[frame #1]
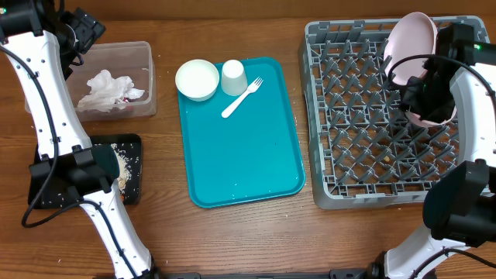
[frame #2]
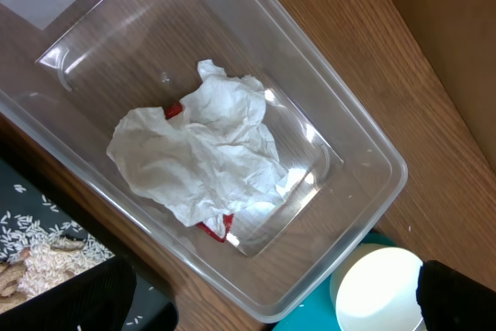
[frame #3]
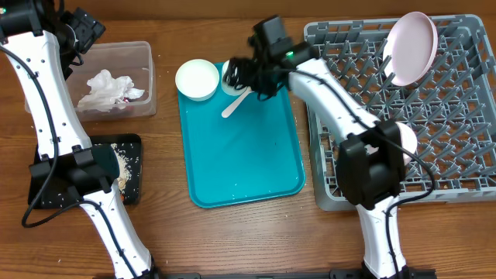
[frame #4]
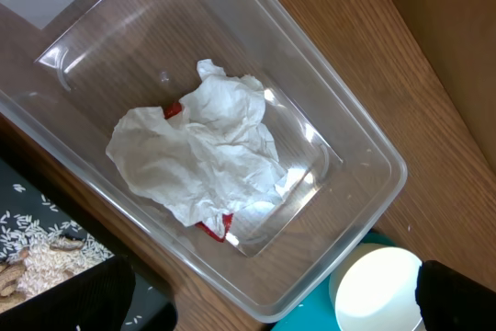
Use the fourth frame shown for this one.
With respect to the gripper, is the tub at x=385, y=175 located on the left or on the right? right
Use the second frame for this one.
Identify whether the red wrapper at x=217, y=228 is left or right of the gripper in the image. left
